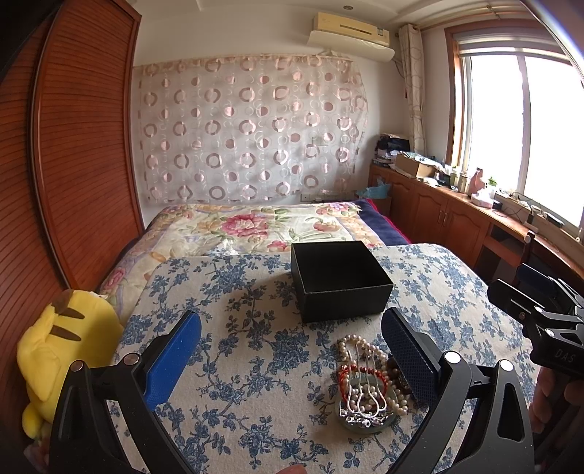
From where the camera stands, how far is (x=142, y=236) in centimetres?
104.5

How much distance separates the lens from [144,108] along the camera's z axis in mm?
1479

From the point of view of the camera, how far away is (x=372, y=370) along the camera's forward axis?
21.8cm

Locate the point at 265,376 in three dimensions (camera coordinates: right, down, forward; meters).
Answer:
(-0.030, 0.146, 0.226)

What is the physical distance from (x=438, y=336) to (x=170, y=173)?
2.290 meters

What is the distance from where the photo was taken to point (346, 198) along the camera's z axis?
2290 mm

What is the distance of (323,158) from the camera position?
2.088 metres

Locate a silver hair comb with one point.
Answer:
[361,405]

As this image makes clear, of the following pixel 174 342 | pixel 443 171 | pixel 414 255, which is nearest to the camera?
pixel 174 342

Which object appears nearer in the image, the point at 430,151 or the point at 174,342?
the point at 174,342

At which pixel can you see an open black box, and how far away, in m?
[339, 279], 0.381 m

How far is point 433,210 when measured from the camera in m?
1.433

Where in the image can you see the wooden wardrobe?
(80,146)

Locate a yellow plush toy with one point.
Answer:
(69, 350)

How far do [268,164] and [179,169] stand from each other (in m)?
0.869

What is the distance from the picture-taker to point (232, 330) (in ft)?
0.925

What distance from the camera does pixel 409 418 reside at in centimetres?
16.6

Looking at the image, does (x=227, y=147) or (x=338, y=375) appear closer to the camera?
(x=338, y=375)

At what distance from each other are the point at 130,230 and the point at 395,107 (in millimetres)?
2663

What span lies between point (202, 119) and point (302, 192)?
123.5 cm

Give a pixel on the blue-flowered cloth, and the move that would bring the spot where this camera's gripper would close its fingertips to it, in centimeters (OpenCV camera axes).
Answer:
[248, 350], offset (-5.3, 9.2, 12.5)

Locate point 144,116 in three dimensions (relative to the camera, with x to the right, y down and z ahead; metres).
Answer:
(-1.400, -1.252, 1.515)
